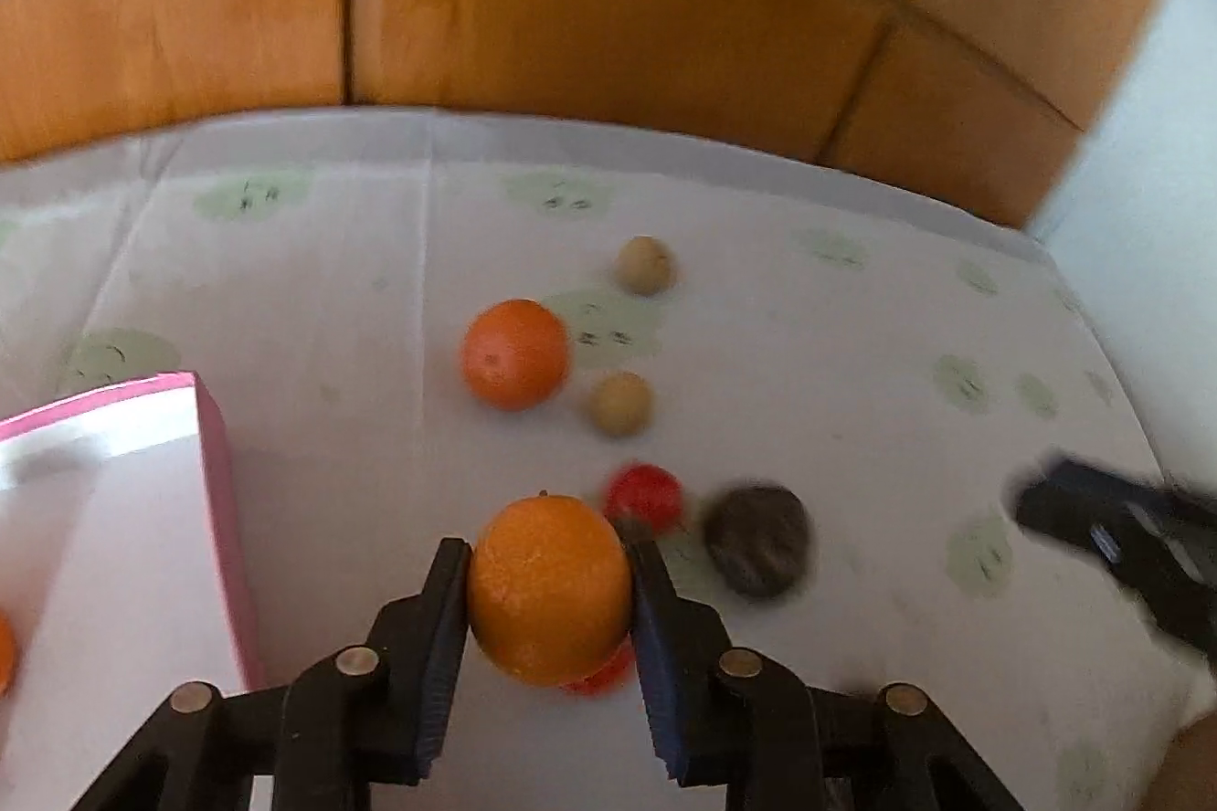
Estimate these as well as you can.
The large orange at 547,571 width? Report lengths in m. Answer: The true width of the large orange at 547,571 is 0.030 m.
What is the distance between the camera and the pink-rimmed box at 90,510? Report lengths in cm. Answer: The range from the camera to the pink-rimmed box at 90,510 is 14.4 cm.
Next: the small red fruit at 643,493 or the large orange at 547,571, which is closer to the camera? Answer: When the small red fruit at 643,493 and the large orange at 547,571 are compared by distance to the camera, the closer is the large orange.
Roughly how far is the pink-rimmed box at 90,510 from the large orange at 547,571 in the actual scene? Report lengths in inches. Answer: The segment joining the pink-rimmed box at 90,510 and the large orange at 547,571 has a length of 6.5 in.
